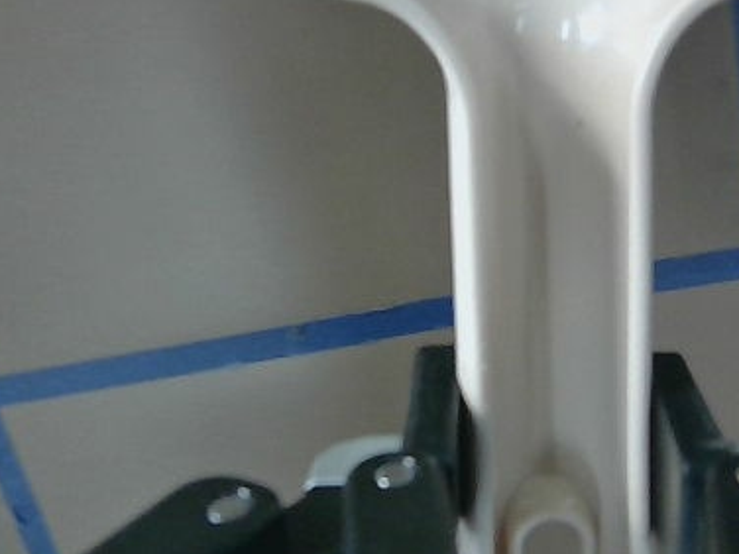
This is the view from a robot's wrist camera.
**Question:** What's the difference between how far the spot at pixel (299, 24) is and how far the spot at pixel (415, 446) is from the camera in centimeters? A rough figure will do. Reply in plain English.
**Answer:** The spot at pixel (299, 24) is farther from the camera than the spot at pixel (415, 446) by 11 cm.

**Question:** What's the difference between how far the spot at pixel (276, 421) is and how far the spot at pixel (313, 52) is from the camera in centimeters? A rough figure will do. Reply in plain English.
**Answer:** The spot at pixel (276, 421) is farther from the camera than the spot at pixel (313, 52) by 4 cm.

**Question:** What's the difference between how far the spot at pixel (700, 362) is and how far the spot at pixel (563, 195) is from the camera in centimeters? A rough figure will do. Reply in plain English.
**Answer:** The spot at pixel (700, 362) is farther from the camera than the spot at pixel (563, 195) by 11 cm.

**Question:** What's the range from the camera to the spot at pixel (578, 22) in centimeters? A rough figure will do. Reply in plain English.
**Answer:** From the lens, the spot at pixel (578, 22) is about 14 cm away.

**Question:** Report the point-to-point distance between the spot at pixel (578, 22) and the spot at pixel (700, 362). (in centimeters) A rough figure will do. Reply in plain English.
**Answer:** From the spot at pixel (578, 22) to the spot at pixel (700, 362) it is 14 cm.

